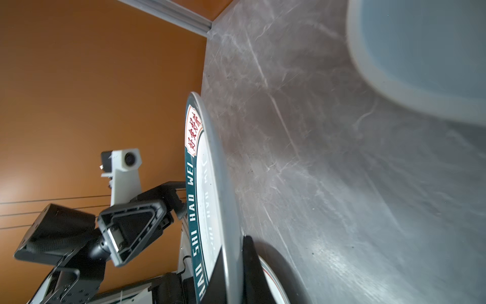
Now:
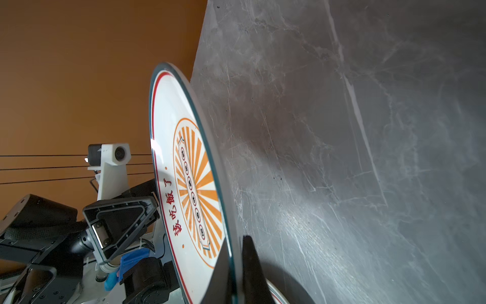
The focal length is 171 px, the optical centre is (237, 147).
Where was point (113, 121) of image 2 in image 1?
[144, 165]
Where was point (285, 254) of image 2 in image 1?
[262, 227]
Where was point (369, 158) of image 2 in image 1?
[288, 136]
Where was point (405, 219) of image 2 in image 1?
[309, 164]
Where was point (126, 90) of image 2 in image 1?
[153, 141]
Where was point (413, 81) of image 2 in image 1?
[295, 86]
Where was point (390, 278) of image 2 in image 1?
[312, 208]
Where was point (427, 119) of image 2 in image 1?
[304, 103]
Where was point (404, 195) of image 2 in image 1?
[305, 149]
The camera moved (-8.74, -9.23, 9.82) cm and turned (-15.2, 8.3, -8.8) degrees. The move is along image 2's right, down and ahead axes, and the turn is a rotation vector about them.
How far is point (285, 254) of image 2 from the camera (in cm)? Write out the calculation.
In image 1: (262, 227)
Lens distortion: small, but non-square pixels can throw off triangulation
Estimated depth ~ 24.9 cm
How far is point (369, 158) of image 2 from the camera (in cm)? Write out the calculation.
In image 1: (288, 136)
Lens distortion: small
With the camera's turn undone = (288, 136) rotated by (15.2, -8.3, 8.8) degrees = (268, 96)
Parallax in x = 268 - 369 = -101 px
Pixels from centre = 268 - 237 = 31 px
Depth = (focal length * move right - pixels from centre * move ahead) / parallax = (171 * (-8.74) - 31 * 9.82) / (-101) = (-1494.54 - 304.42) / (-101) = -1798.96 / (-101) = 17.8 cm
